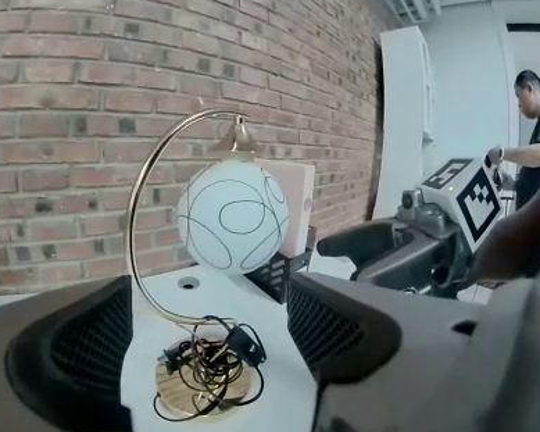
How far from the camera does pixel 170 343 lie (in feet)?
1.14

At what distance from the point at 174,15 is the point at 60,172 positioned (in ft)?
1.56

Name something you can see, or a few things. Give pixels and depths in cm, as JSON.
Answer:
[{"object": "globe", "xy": [232, 217], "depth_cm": 19.1}]

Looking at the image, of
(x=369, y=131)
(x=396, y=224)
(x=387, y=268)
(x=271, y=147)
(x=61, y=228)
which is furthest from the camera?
(x=369, y=131)

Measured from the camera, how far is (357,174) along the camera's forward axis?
124.2 centimetres

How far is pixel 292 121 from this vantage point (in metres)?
0.73

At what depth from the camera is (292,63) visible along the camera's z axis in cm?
65.1

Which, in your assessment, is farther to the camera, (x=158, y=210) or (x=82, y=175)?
(x=158, y=210)

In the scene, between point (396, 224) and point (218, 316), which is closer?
point (396, 224)

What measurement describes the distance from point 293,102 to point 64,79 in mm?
706

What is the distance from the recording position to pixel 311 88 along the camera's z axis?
2.485ft

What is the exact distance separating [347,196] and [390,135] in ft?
1.64

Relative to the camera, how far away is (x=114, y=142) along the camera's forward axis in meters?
0.35

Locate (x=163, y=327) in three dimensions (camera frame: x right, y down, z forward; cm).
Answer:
(-20.1, 23.7, 37.5)

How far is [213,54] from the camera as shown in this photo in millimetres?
442

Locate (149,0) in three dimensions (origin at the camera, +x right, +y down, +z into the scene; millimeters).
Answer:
(-248, -506, 275)

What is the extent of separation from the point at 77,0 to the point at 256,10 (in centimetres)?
52.7

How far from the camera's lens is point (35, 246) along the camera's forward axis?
0.28 meters
